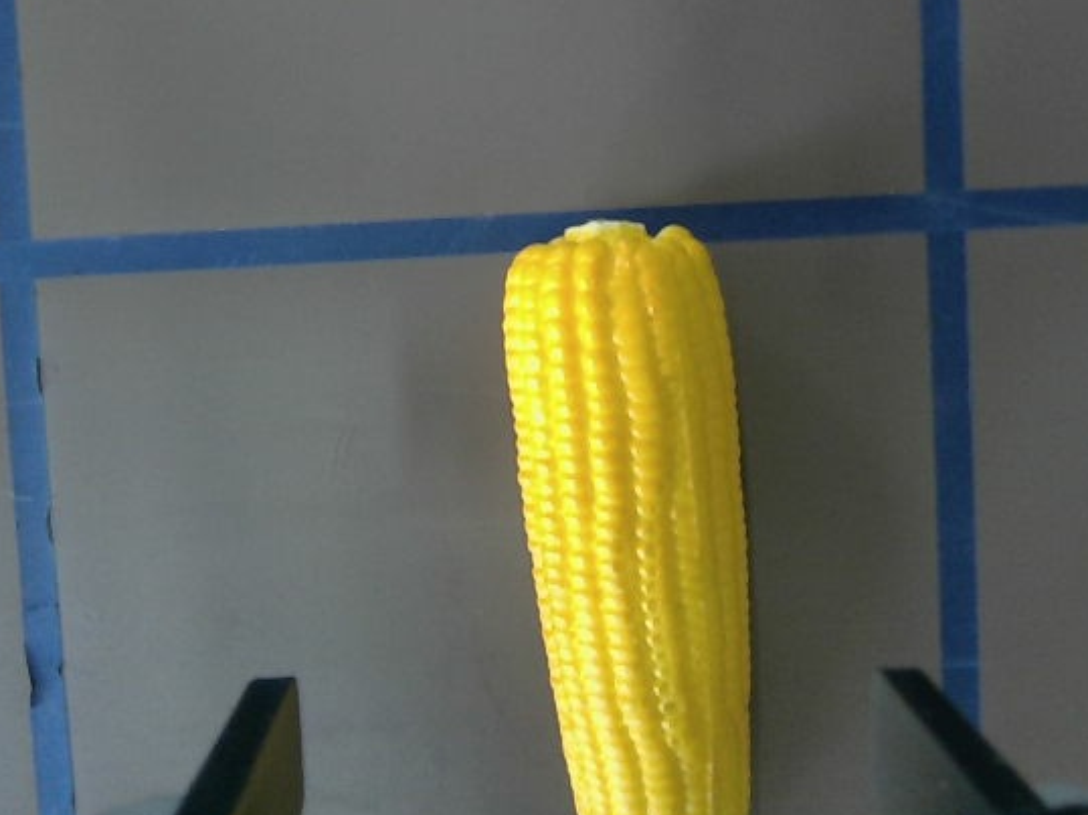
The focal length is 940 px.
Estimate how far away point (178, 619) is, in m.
0.247
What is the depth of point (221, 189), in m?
0.239
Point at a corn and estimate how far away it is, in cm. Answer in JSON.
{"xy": [617, 360], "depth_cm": 19.6}
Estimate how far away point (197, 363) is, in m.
0.242
